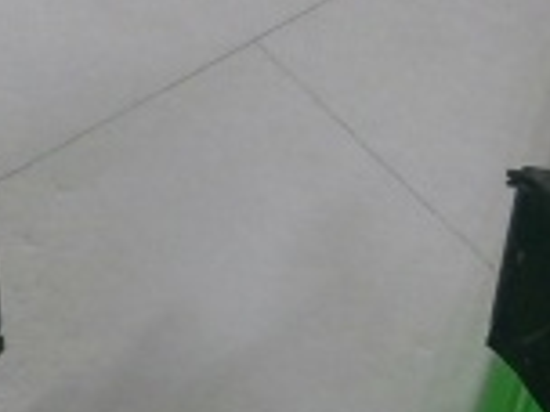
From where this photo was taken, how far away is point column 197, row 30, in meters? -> 0.174 meters
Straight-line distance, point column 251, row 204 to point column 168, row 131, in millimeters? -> 23 millimeters
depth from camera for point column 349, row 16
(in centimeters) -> 18.3 centimeters
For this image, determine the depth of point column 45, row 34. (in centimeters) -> 16.8 centimeters
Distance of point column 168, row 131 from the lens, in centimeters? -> 15.8 centimeters
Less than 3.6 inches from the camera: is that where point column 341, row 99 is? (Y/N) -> N
